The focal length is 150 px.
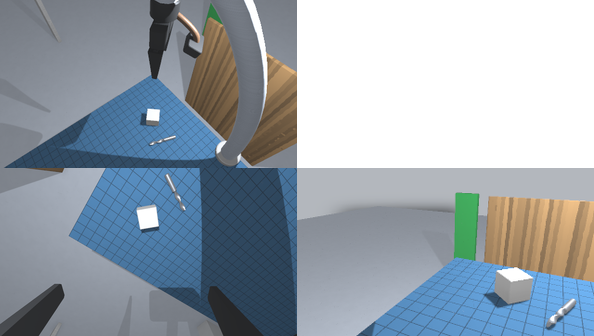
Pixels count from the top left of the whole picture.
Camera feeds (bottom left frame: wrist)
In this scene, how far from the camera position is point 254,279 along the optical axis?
54.2 centimetres

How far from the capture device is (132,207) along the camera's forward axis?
1.357ft

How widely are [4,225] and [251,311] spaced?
1632mm

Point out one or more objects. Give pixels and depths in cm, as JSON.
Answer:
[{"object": "block", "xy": [147, 216], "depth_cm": 37.6}]

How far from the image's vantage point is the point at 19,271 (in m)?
1.246

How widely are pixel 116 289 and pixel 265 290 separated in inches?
44.05

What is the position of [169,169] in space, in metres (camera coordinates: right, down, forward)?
(0.054, -0.214, 0.376)

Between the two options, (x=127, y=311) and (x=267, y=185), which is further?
(x=127, y=311)

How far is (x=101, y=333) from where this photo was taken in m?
1.632

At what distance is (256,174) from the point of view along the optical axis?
0.388m

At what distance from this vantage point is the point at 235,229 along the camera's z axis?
0.454 meters

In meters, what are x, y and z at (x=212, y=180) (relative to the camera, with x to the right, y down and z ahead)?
(0.171, -0.192, 0.391)

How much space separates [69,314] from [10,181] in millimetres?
1223

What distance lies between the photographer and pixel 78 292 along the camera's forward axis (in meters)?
1.372

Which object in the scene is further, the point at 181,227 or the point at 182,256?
the point at 182,256

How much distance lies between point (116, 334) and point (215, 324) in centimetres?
111.5

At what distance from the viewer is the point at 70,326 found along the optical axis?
156.5 centimetres

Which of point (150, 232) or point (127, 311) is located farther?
point (127, 311)
